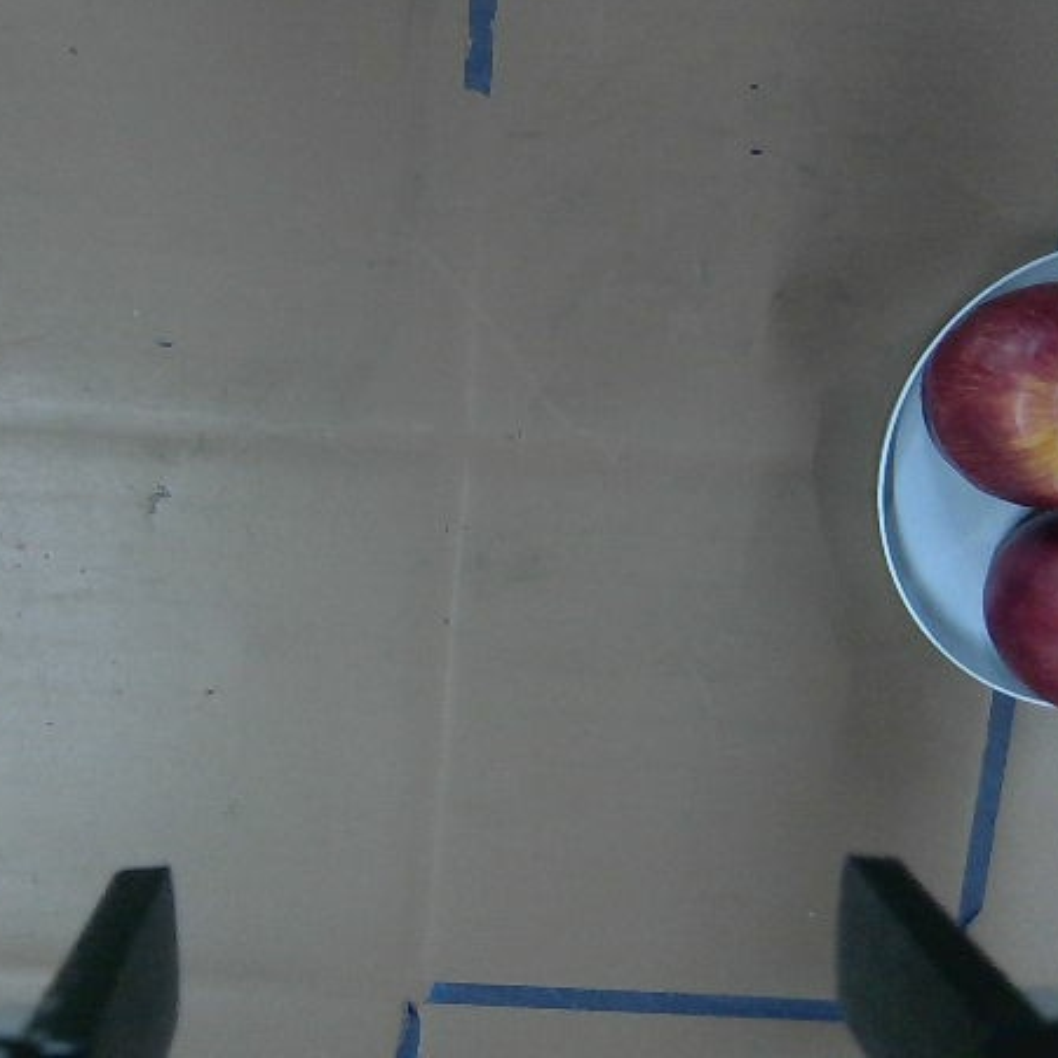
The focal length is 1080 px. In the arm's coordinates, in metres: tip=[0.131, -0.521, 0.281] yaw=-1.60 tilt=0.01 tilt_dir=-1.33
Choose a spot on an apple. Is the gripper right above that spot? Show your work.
Apple: pixel (1042, 390)
Where the gripper would land: (446, 576)
Offset right in the image ~ 0.200 m
Offset up in the image ~ 0.072 m
Image right, in the arm's axes = (cos(yaw), sin(yaw)) = (cos(-1.60), sin(-1.60)) = (-0.029, -1.000)
Image up, in the arm's axes = (-sin(yaw), cos(yaw)) = (1.000, -0.029)
Move = offset right * image right + offset up * image up = 0.200 * (-0.029, -1.000) + 0.072 * (1.000, -0.029) = (0.066, -0.202) m
Target = tip + move = (0.131, -0.521) + (0.066, -0.202) = (0.197, -0.723) m
Distance to move = sqrt(0.066**2 + (-0.202)**2) = 0.213 m
Lined up (within 0.02 m)? 0.213 >= 0.02, so no
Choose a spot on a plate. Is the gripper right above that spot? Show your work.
Plate: pixel (944, 529)
Where the gripper would land: (446, 576)
Offset right in the image ~ 0.202 m
Offset up in the image ~ 0.016 m
Image right, in the arm's axes = (cos(yaw), sin(yaw)) = (cos(-1.60), sin(-1.60)) = (-0.029, -1.000)
Image up, in the arm's axes = (-sin(yaw), cos(yaw)) = (1.000, -0.029)
Move = offset right * image right + offset up * image up = 0.202 * (-0.029, -1.000) + 0.016 * (1.000, -0.029) = (0.010, -0.202) m
Target = tip + move = (0.131, -0.521) + (0.010, -0.202) = (0.141, -0.723) m
Distance to move = sqrt(0.010**2 + (-0.202)**2) = 0.202 m
Lined up (within 0.02 m)? 0.202 >= 0.02, so no
